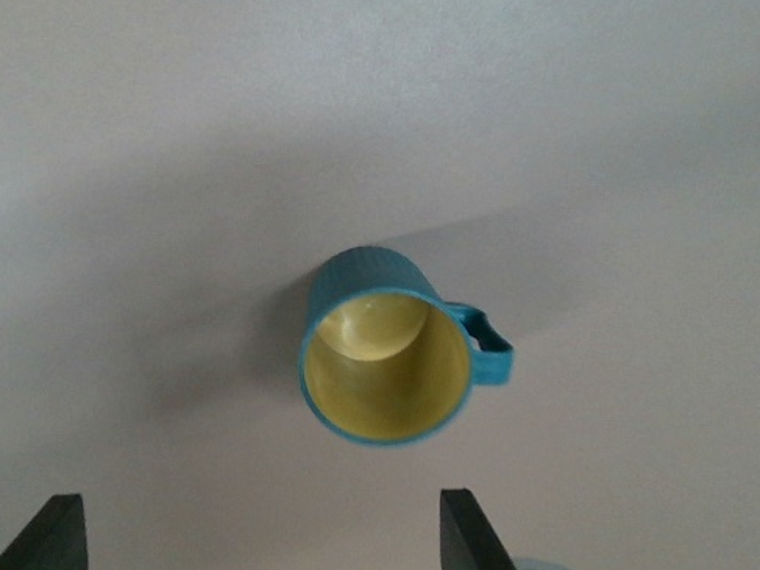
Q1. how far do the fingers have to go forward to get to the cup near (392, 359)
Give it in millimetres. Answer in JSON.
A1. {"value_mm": 223}

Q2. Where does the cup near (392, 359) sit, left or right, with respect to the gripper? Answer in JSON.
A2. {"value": "right"}

